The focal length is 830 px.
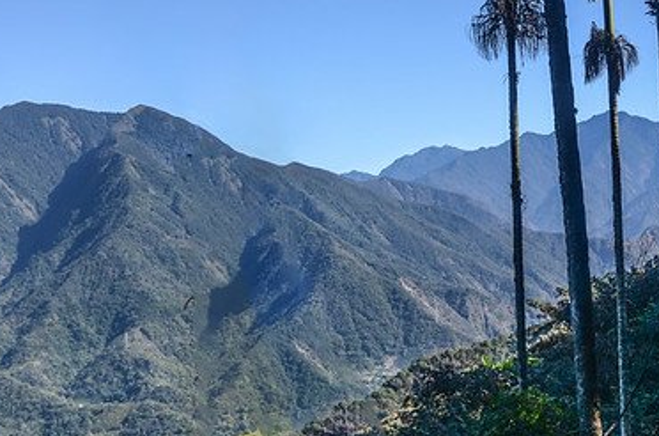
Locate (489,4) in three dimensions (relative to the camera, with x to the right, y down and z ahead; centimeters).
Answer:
(218, -288, 1193)

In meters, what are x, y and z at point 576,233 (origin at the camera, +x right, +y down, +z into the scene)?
(2.59, 0.18, 8.93)

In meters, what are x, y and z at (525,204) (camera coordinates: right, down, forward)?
(2.91, -0.16, 12.66)

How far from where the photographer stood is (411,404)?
1572 cm

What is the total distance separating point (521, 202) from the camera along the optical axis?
11.9 meters

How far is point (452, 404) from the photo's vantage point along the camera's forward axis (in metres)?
12.8

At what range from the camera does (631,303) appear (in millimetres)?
18313

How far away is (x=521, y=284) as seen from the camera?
1239cm

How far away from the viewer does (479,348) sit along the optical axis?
31499 millimetres

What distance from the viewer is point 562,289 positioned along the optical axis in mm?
22573

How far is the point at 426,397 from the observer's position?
13.5 metres

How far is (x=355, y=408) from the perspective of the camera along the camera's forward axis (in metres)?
28.6
